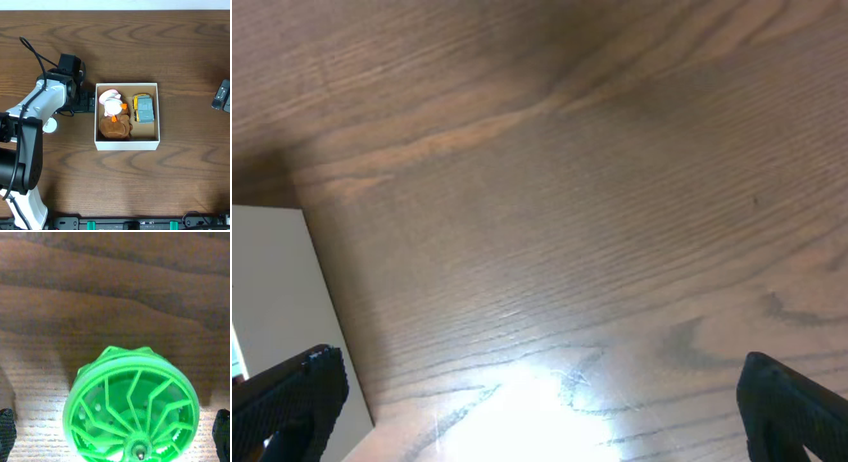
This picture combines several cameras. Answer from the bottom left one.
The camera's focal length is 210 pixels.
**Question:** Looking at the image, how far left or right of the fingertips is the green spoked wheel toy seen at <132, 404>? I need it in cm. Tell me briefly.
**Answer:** Should be 0.9 centimeters right.

